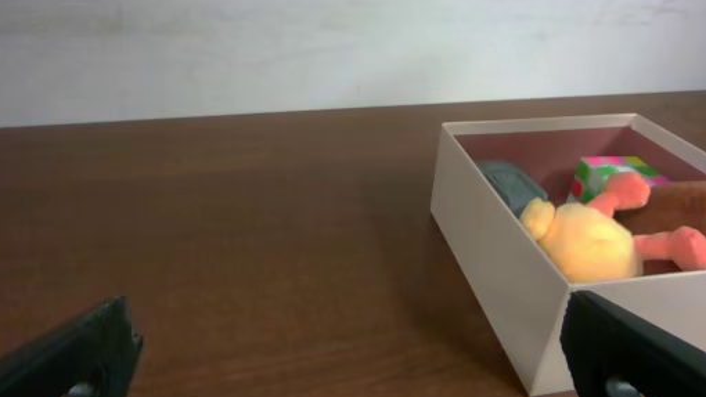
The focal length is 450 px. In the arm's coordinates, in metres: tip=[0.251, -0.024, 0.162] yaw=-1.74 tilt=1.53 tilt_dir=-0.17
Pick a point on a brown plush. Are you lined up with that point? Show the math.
Brown plush: at (699, 205)
Where the gripper would land if it went straight down: below the picture
Offset right in the picture: about 0.236 m
Offset up in the picture: about 0.180 m
Picture right, in the arm's axes = (cos(yaw), sin(yaw)) = (cos(-1.74), sin(-1.74)) = (-0.168, -0.986)
Picture up, in the arm's axes = (-sin(yaw), cos(yaw)) = (0.986, -0.168)
Move = offset right * picture right + offset up * picture up = 0.236 * (-0.168, -0.986) + 0.180 * (0.986, -0.168) = (0.138, -0.263) m
New position = tip + move = (0.251, -0.024) + (0.138, -0.263) = (0.389, -0.287) m
Length of the move = sqrt(0.138^2 + (-0.263)^2) = 0.297 m
Lined up (within 0.02 m)? 0.297 >= 0.02, so no
